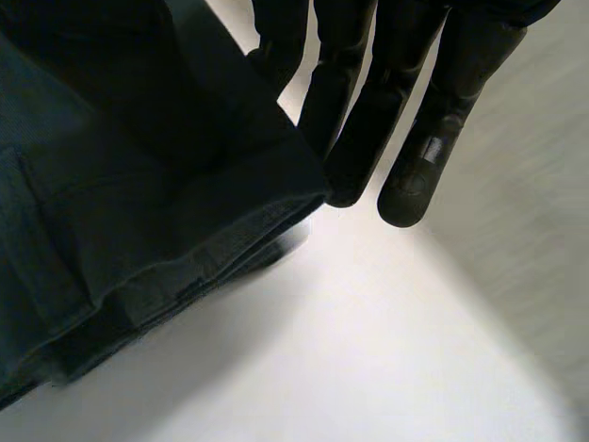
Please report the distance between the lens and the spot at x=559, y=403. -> The camera is 0.588 metres from the spot at x=559, y=403.
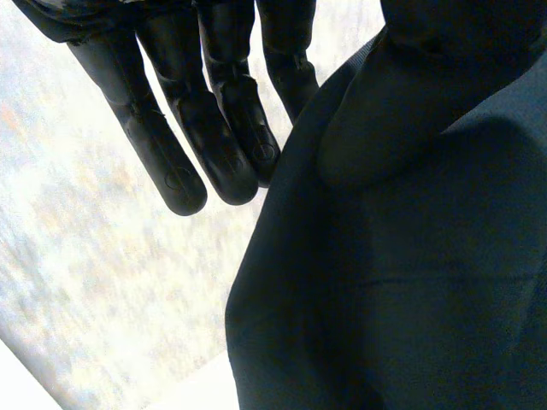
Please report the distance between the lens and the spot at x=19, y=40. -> The camera is 0.559 metres from the spot at x=19, y=40.
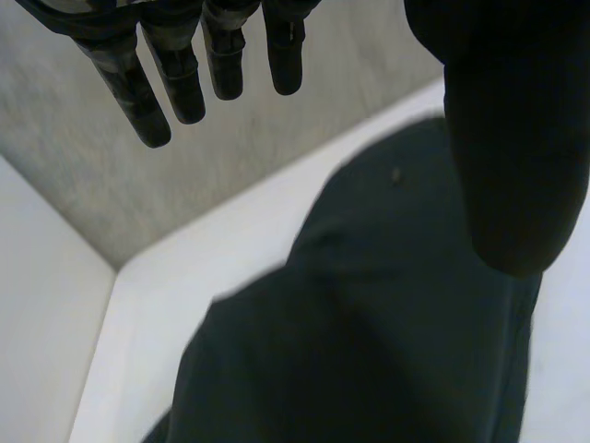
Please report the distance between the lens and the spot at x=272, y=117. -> The camera is 0.635 metres from the spot at x=272, y=117.
